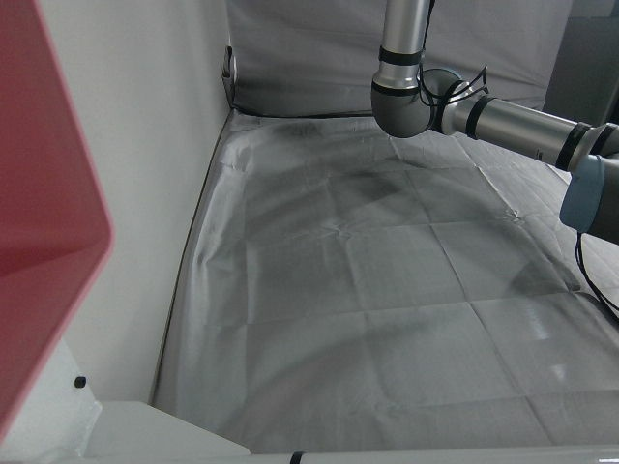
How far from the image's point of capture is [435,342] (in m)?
0.618

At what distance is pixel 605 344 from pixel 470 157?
0.575m

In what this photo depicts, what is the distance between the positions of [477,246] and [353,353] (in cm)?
34.6

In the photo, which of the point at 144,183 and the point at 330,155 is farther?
the point at 330,155

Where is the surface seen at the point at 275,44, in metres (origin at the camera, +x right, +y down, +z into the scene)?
(-0.098, -0.512, 1.221)

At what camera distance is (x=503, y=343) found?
61.9 cm

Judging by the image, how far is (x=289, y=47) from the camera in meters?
1.225

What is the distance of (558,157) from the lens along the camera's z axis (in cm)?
81.2

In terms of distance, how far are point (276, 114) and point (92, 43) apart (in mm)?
831

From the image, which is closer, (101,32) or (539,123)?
(101,32)

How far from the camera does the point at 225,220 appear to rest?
2.778 feet

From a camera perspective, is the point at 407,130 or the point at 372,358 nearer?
the point at 372,358

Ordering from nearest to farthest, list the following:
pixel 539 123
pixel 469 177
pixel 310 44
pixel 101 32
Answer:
1. pixel 101 32
2. pixel 539 123
3. pixel 469 177
4. pixel 310 44

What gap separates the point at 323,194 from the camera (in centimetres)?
93.6

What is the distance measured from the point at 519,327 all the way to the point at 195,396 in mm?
460

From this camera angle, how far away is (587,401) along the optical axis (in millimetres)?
549

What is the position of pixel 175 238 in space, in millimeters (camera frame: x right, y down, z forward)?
(-221, 10, 730)

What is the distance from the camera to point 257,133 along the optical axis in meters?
1.135

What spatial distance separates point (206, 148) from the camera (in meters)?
0.971

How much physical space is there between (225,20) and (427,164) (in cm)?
65.4

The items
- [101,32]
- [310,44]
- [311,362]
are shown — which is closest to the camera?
[101,32]

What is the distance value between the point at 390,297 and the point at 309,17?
84.8cm

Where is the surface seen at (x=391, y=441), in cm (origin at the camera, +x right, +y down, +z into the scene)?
(9.1, 23.6, 50.3)
